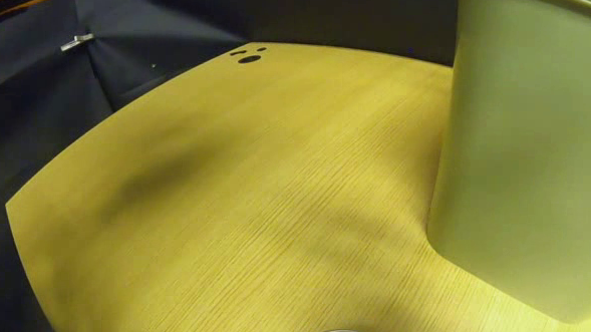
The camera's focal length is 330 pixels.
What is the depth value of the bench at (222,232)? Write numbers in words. Two hundred ninety-eight millimetres
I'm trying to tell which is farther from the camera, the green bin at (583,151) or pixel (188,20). Pixel (188,20)
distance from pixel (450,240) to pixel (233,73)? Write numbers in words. Five hundred eighty-eight millimetres
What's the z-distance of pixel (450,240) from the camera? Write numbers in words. Two hundred seventeen millimetres
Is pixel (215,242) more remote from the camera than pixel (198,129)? No
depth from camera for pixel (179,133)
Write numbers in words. Four hundred eighty-four millimetres
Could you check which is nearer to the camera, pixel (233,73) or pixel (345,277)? Pixel (345,277)
